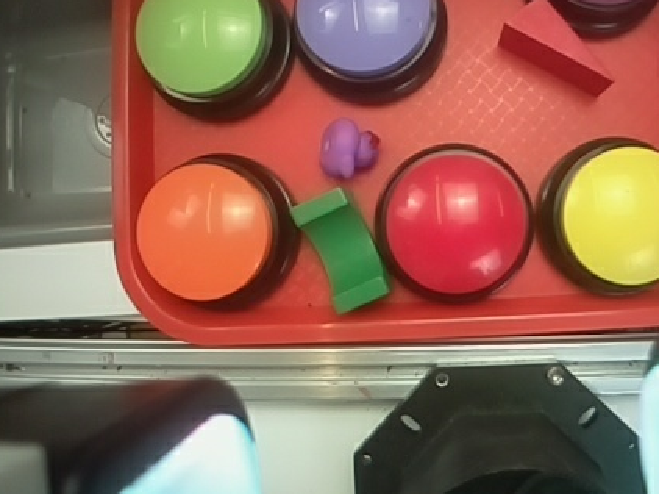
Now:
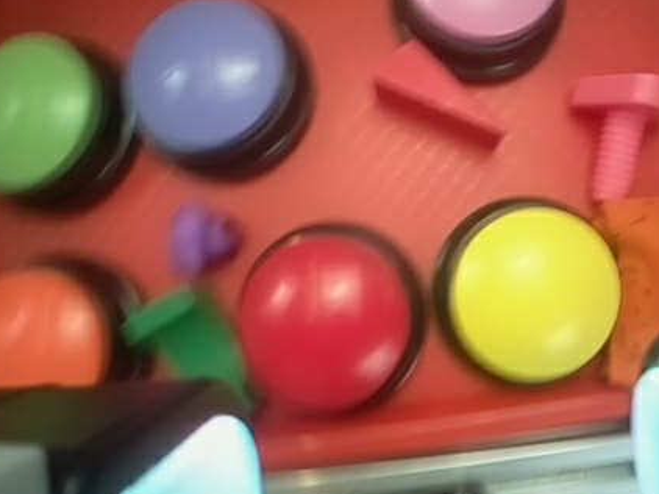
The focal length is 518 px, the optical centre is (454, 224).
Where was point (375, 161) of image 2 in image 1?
[492, 98]
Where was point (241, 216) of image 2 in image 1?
[380, 134]
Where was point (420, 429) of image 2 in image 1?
[518, 321]
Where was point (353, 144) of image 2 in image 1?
[475, 82]
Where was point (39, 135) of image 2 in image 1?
[216, 51]
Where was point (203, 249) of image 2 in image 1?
[349, 160]
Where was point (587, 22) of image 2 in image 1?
out of view
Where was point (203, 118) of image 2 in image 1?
[361, 48]
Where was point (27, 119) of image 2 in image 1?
[205, 37]
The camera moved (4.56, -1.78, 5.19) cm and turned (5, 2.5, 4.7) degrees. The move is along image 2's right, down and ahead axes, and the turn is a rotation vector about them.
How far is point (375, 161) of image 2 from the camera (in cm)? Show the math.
Same point in image 1: (492, 98)
Lens distortion: small
Corrected for the turn = (492, 98) rotated by (-5, -2.5, -4.7) degrees = (460, 143)
Disparity in x = 460 - 375 = 85 px
Pixels from centre = 460 - 454 = 6 px
Depth = (focal length * move right - pixels from centre * move ahead) / disparity = (518 * 4.56 - 6 * 5.19) / 85 = (2362.08 - 31.14) / 85 = 2330.94 / 85 = 27.4 cm
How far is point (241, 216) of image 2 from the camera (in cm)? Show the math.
Same point in image 1: (380, 134)
Lens distortion: small
Corrected for the turn = (380, 134) rotated by (-5, -2.5, -4.7) degrees = (352, 187)
Disparity in x = 352 - 241 = 111 px
Pixels from centre = 352 - 454 = -102 px
Depth = (focal length * move right - pixels from centre * move ahead) / disparity = (518 * 4.56 - (-102) * 5.19) / 111 = (2362.08 - (-529.38)) / 111 = 2891.46 / 111 = 26.0 cm
